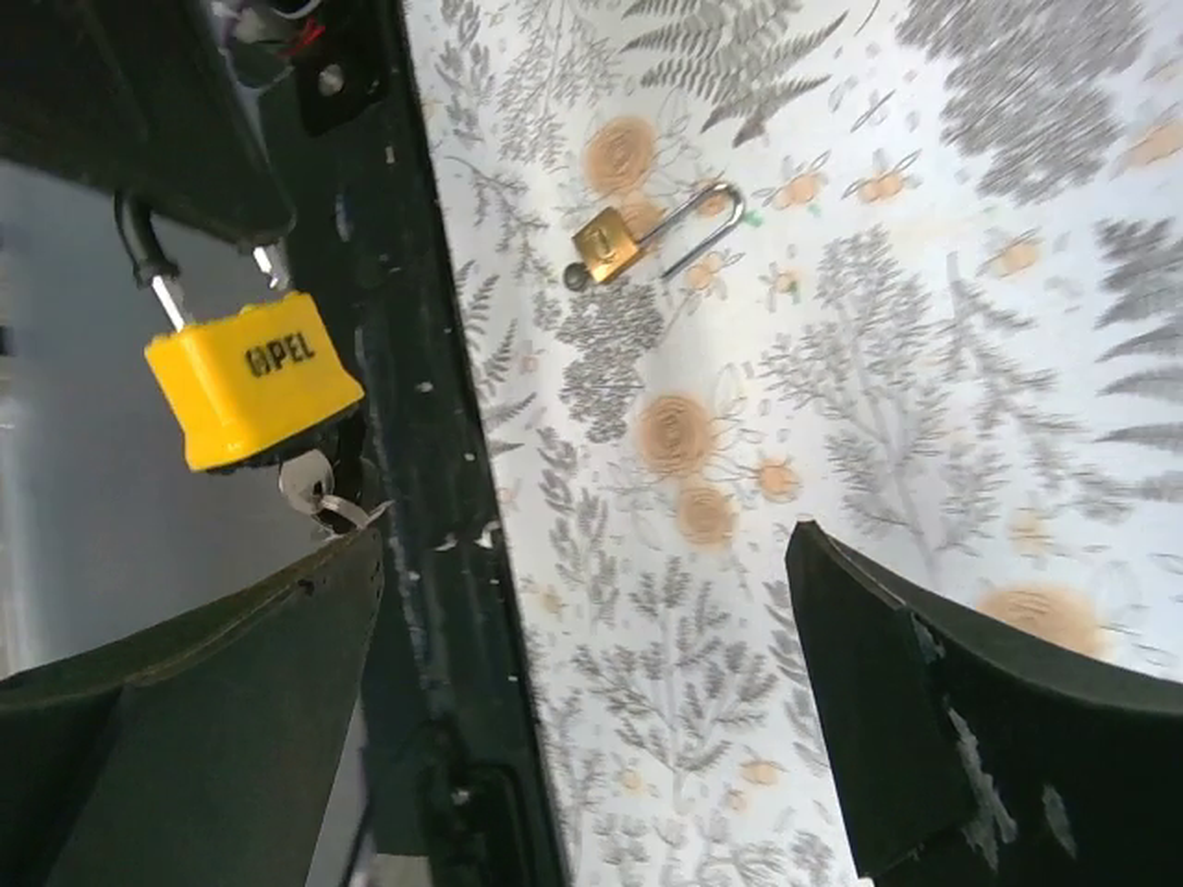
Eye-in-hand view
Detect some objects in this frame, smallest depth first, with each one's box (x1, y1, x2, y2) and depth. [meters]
1. yellow padlock: [116, 200, 364, 471]; 0.178 m
2. small brass padlock: [564, 181, 745, 290]; 0.359 m

